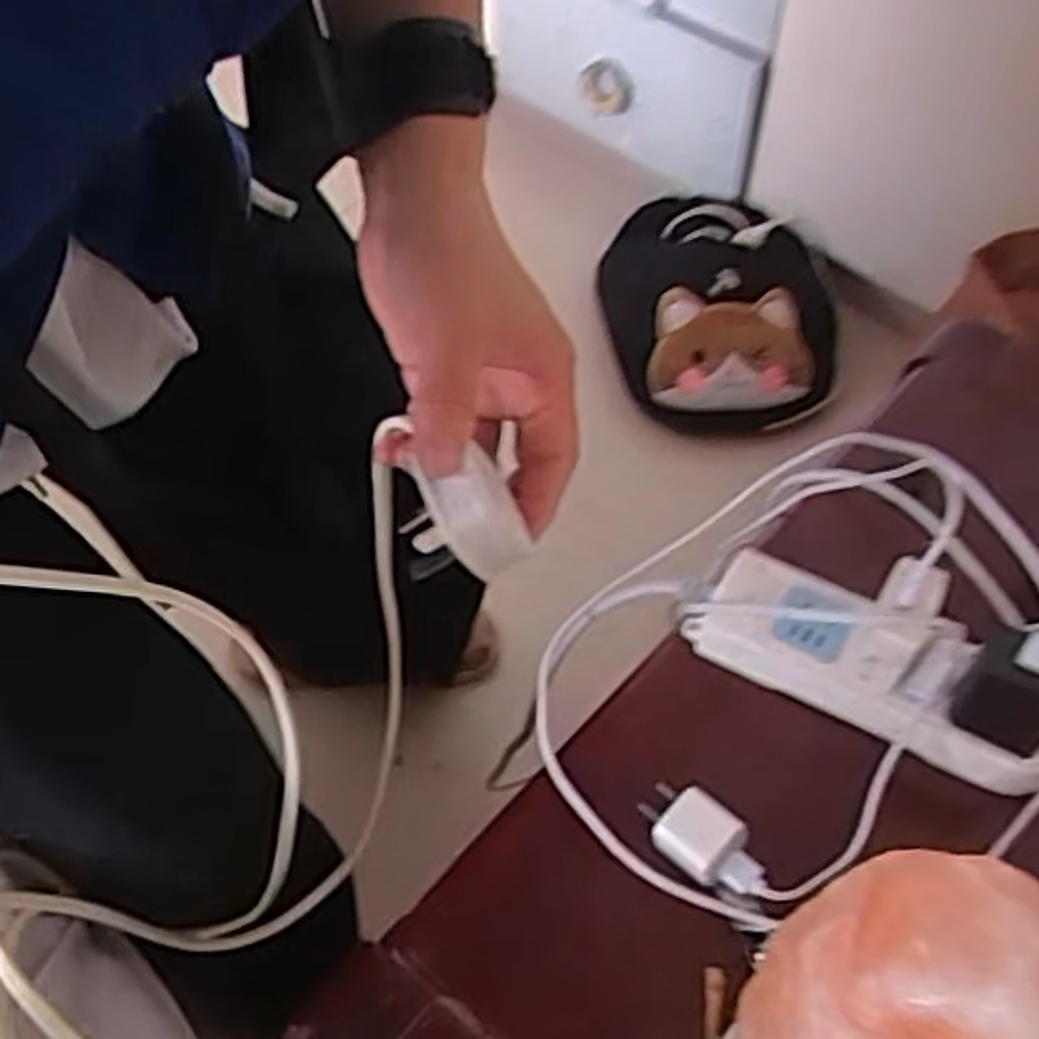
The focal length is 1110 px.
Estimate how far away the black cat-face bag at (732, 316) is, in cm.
137.2
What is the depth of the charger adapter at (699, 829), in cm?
49.9
